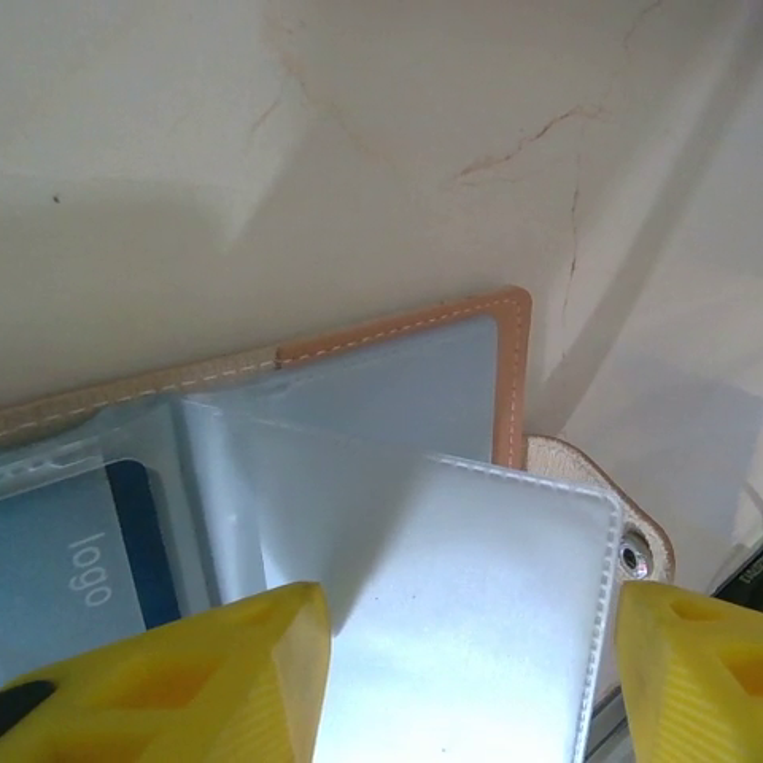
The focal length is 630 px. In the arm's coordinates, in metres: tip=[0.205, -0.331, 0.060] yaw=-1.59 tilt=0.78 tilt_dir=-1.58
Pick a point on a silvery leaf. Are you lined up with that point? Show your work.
Silvery leaf: pixel (477, 620)
Going straight down, the gripper lands at: (472, 613)
Error right in the picture: about 0.001 m
Error up in the picture: about -0.001 m
Picture right, in the arm's axes = (cos(yaw), sin(yaw)) = (cos(-1.59), sin(-1.59)) = (-0.019, -1.000)
Picture up, in the arm's axes = (-sin(yaw), cos(yaw)) = (1.000, -0.019)
Move = error right * picture right + error up * picture up = 0.001 * (-0.019, -1.000) + (-0.001) * (1.000, -0.019) = (-0.001, -0.001) m
Target = tip + move = (0.205, -0.331) + (-0.001, -0.001) = (0.204, -0.332) m
Length of the move = sqrt((-0.001)^2 + (-0.001)^2) = 0.001 m
Lined up (within 0.02 m)? 0.001 < 0.02, so yes
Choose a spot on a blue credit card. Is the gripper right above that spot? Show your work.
Blue credit card: pixel (102, 557)
Going straight down, the gripper lands at: (472, 613)
Error right in the picture: about -0.038 m
Error up in the picture: about 0.014 m
Picture right, in the arm's axes = (cos(yaw), sin(yaw)) = (cos(-1.59), sin(-1.59)) = (-0.019, -1.000)
Picture up, in the arm's axes = (-sin(yaw), cos(yaw)) = (1.000, -0.019)
Move = error right * picture right + error up * picture up = -0.038 * (-0.019, -1.000) + 0.014 * (1.000, -0.019) = (0.015, 0.038) m
Target = tip + move = (0.205, -0.331) + (0.015, 0.038) = (0.220, -0.293) m
Length of the move = sqrt(0.015^2 + 0.038^2) = 0.041 m
Lined up (within 0.02 m)? 0.041 >= 0.02, so no
